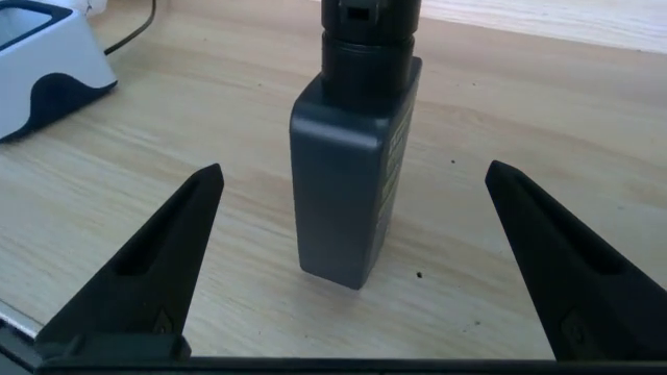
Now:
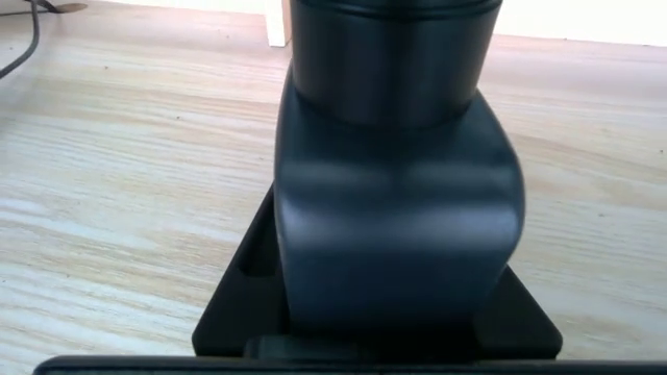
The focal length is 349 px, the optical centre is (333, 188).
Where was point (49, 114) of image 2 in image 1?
[162, 71]
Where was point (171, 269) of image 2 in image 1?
[245, 191]
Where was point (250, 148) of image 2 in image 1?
hidden
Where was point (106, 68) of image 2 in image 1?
[205, 39]
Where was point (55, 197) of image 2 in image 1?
[166, 132]
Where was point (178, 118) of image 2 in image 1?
[258, 84]
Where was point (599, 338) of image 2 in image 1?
hidden
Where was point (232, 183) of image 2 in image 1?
hidden
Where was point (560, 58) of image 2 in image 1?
[617, 65]
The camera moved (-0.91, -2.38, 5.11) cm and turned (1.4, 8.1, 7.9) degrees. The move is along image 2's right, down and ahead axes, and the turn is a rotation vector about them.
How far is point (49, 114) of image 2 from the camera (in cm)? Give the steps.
Match in image 1: (162, 71)
Lens distortion: small
Corrected for the turn = (162, 71) rotated by (-1.4, -8.1, -7.9) degrees = (82, 101)
Parallax in x = 82 - 49 = 33 px
Pixels from centre = 82 - 333 = -251 px
Depth = (focal length * move right - pixels from centre * move ahead) / parallax = (349 * (-0.91) - (-251) * 5.11) / 33 = (-317.59 - (-1282.61)) / 33 = 965.02 / 33 = 29.2 cm
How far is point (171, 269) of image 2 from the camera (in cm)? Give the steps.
Match in image 1: (245, 191)
Lens distortion: small
Corrected for the turn = (245, 191) rotated by (-1.4, -8.1, -7.9) degrees = (192, 216)
Parallax in y = 216 - 269 = -53 px
Pixels from centre = 216 - 188 = 28 px
Depth = (focal length * move down - pixels from centre * move ahead) / parallax = (349 * (-2.38) - 28 * 5.11) / (-53) = (-830.62 - 143.08) / (-53) = -973.7 / (-53) = 18.4 cm
